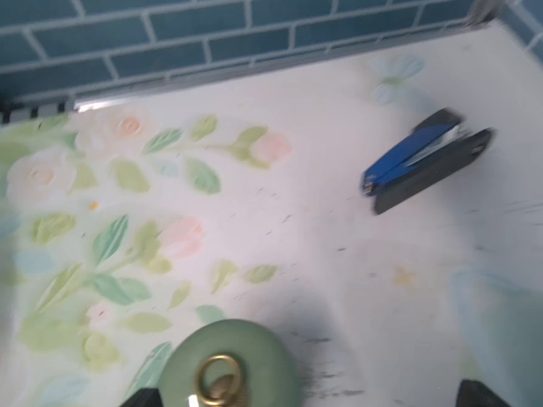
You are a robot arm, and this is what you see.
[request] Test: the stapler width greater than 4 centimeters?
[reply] yes
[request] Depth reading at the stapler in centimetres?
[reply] 31.8 centimeters
